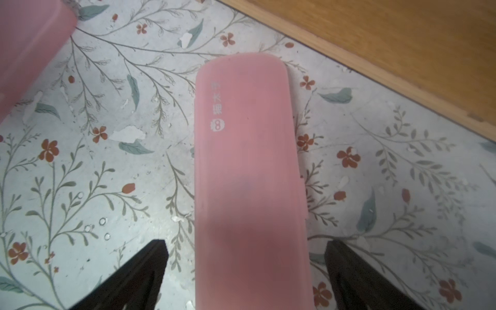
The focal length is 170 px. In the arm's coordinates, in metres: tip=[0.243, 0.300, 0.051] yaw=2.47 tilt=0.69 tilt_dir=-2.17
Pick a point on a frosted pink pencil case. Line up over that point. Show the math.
Frosted pink pencil case: pixel (257, 200)
Where the gripper would land: (249, 239)
Gap right in the picture ~ 0.006 m
Gap up in the picture ~ 0.024 m
Picture right, in the arm's axes = (cos(yaw), sin(yaw)) = (cos(2.47), sin(2.47)) = (-0.783, 0.622)
Picture up, in the arm's axes = (-sin(yaw), cos(yaw)) = (-0.622, -0.783)
Move = gap right * picture right + gap up * picture up = 0.006 * (-0.783, 0.622) + 0.024 * (-0.622, -0.783) = (-0.020, -0.015) m
Target = tip + move = (0.243, 0.300) + (-0.020, -0.015) = (0.223, 0.285) m
Distance to move = sqrt((-0.020)**2 + (-0.015)**2) = 0.025 m
Lined up before the move (within 0.02 m)? 0.025 >= 0.02, so no
